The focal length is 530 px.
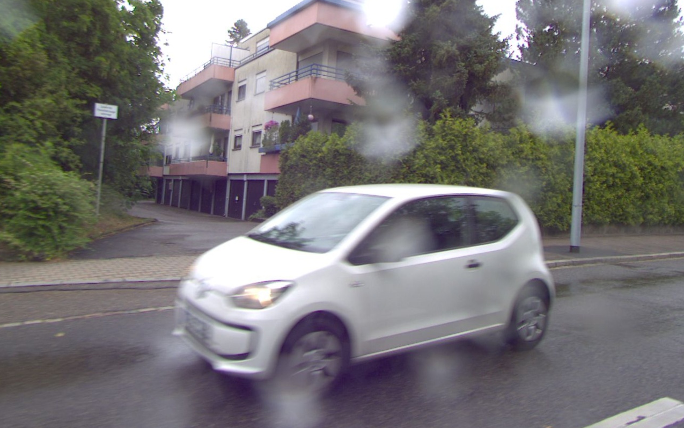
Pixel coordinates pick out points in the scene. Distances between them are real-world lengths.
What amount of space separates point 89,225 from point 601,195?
14630 millimetres

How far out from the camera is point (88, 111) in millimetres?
11735

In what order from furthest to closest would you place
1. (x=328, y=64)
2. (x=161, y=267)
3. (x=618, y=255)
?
(x=328, y=64) → (x=618, y=255) → (x=161, y=267)

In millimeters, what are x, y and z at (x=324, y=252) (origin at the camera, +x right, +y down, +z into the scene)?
(-150, 294, 4249)

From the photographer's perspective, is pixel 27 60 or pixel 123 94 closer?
pixel 27 60

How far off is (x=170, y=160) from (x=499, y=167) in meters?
27.9

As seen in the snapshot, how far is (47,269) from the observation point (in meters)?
7.21

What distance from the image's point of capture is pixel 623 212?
1787cm

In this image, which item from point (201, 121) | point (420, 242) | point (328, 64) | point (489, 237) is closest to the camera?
point (420, 242)

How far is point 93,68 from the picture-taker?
11988mm

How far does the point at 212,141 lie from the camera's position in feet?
114

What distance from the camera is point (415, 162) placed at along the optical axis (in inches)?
490

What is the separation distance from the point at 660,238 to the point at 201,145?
87.4 ft

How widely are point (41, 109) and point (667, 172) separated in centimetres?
1943

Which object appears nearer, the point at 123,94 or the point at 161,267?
the point at 161,267

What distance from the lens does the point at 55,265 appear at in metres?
7.42

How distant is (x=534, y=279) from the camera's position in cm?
515

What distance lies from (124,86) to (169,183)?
100 feet

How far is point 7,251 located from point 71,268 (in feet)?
4.32

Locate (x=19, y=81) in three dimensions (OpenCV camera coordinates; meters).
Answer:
(-6.62, -2.58, 10.13)

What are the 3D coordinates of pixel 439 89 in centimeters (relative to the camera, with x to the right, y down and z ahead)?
(257, -320, 1417)

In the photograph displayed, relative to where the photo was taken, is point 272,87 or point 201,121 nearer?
point 272,87

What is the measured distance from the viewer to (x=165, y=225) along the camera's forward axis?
12.9 meters
